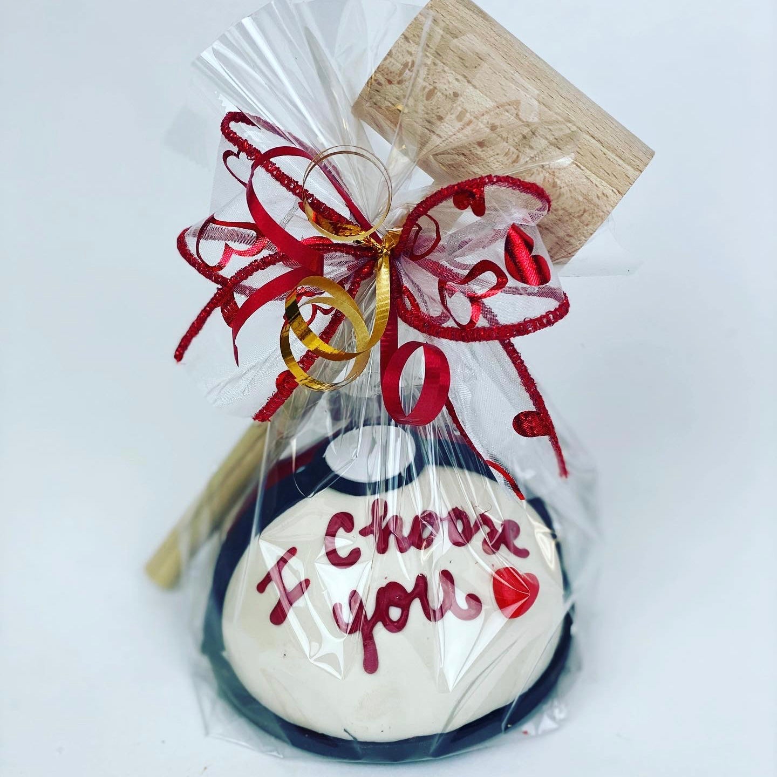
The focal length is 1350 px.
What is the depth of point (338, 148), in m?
0.466
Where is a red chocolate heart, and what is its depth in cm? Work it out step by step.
Position in the image: (515, 591)
Opposite edges: (508, 566), (520, 615)
Size in pixels = sqrt((520 - 508)^2 + (615 - 566)^2) = 50 px
Actual size: about 1.9 cm
Depth = focal length * actual size / size in pixels = 1350 * 1.9 / 50 = 51.3 cm
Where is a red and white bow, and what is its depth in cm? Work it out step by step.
Position in the image: (434, 297)
Opposite edges: (178, 244), (554, 321)
Size in pixels = sqrt((554 - 178)^2 + (321 - 244)^2) = 384 px
Actual size: about 13.7 cm
Depth = focal length * actual size / size in pixels = 1350 * 13.7 / 384 = 48.2 cm
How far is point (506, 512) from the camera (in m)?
0.531
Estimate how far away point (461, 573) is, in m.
0.509
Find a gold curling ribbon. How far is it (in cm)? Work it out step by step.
Position in the image: (341, 293)
Opposite edges: (325, 391), (362, 148)
Size in pixels = sqrt((362 - 325)^2 + (391 - 148)^2) = 246 px
Actual size: about 8.4 cm
Depth = focal length * actual size / size in pixels = 1350 * 8.4 / 246 = 46.1 cm
